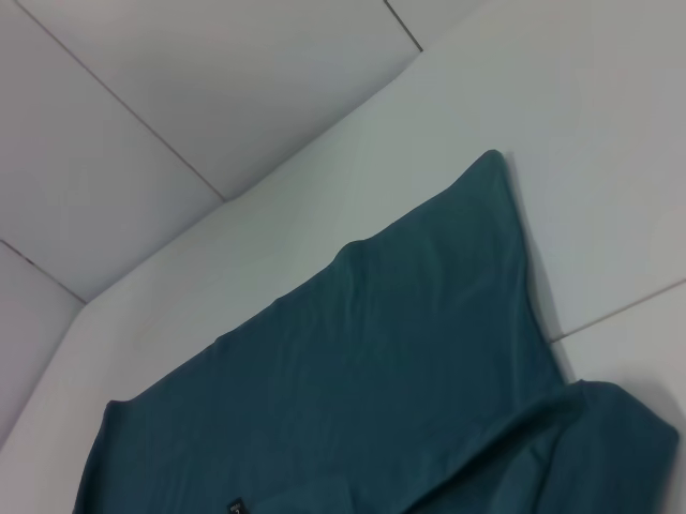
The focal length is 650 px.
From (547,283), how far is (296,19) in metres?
0.571

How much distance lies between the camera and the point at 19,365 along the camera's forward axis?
3.495ft

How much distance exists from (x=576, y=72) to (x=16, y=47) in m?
0.747

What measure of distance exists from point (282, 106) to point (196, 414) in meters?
0.475

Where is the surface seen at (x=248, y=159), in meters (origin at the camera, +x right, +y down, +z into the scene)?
(-0.152, -0.152, 0.981)

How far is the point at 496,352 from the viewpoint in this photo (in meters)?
0.403

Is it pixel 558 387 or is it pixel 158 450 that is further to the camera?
pixel 158 450

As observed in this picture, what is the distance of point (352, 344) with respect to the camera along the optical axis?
0.522 meters

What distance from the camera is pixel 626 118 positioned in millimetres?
479

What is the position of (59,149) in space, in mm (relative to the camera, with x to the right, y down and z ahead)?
(-442, -168, 1002)

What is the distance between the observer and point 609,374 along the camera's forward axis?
34.0 cm

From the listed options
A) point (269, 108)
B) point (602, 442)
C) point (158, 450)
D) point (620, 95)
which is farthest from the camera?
point (269, 108)

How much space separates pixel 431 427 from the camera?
398 mm

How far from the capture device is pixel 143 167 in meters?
1.010

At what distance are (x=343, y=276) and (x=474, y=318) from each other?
0.186 meters

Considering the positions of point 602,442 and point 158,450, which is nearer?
point 602,442

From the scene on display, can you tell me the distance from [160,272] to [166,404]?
0.381 m

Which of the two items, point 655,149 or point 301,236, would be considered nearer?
point 655,149

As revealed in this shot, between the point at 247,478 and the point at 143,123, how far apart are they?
0.631 m

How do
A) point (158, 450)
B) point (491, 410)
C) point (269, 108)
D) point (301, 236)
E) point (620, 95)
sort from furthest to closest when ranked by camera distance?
point (269, 108) > point (301, 236) > point (158, 450) > point (620, 95) > point (491, 410)

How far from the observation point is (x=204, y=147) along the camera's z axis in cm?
97.6

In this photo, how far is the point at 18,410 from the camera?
103.0 cm

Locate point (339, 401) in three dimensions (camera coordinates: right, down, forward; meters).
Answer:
(-0.007, 0.106, 0.484)
